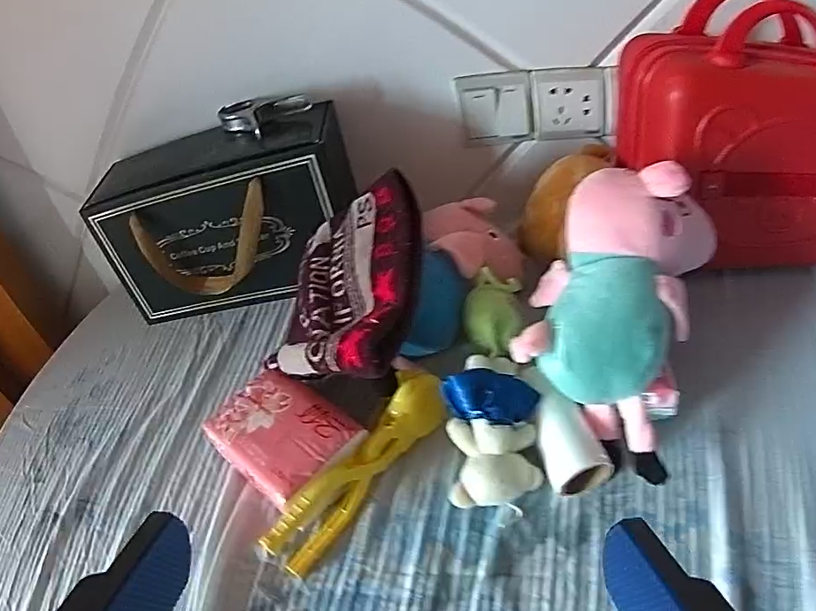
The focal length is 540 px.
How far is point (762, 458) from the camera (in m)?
0.359
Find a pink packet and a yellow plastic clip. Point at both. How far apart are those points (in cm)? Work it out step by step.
Pink packet: pixel (279, 434), depth ≈ 40.8 cm
Yellow plastic clip: pixel (350, 478), depth ≈ 40.1 cm
Offset in the image plane ≈ 6.4 cm
Depth offset = 40.8 - 40.1 = 0.7 cm
Total distance = √(offset in the image plane² + depth offset²) = √(6.4² + 0.7²) = 6.4 cm
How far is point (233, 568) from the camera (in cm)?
39.5
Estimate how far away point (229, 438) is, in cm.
41.8
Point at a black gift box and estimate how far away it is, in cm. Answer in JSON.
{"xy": [226, 213], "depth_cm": 49.6}
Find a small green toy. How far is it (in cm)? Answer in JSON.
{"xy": [491, 315], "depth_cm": 43.8}
